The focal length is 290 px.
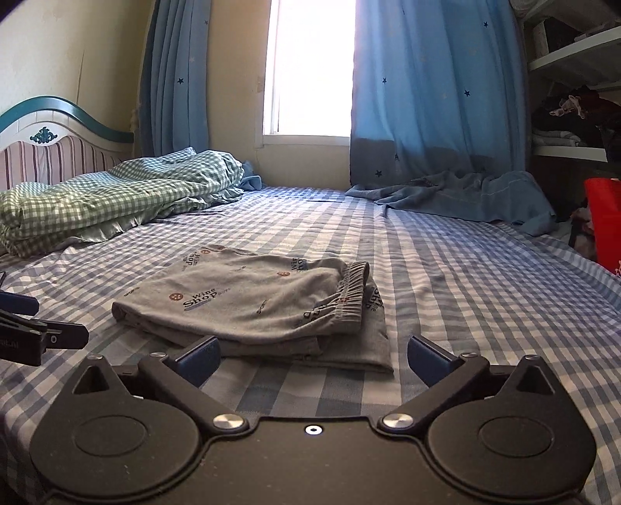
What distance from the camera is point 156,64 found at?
1.168 meters

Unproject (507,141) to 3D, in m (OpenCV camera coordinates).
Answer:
(0.964, -0.628, 1.115)

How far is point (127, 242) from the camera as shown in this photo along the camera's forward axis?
1.914 feet

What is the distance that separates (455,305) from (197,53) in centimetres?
174.2

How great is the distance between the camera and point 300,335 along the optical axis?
23.9cm

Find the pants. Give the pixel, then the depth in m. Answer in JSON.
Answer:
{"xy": [252, 303], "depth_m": 0.299}

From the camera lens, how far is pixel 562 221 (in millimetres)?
817

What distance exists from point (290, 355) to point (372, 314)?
0.091m

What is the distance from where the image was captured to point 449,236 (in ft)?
2.293

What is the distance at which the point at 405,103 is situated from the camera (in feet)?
4.006

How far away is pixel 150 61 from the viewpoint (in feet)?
3.852

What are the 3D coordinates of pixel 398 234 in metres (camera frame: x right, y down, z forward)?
(0.206, -0.081, 0.696)

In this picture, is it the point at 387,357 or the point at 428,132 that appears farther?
the point at 428,132

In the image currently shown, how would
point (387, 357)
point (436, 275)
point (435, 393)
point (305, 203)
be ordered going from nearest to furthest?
point (435, 393) < point (387, 357) < point (436, 275) < point (305, 203)

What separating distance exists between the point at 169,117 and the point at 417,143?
132.9 centimetres

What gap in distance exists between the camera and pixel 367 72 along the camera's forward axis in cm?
121.4

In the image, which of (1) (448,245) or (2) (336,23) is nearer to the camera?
(1) (448,245)

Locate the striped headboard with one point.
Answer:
[51, 155]

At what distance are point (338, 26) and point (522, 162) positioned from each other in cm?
116.5
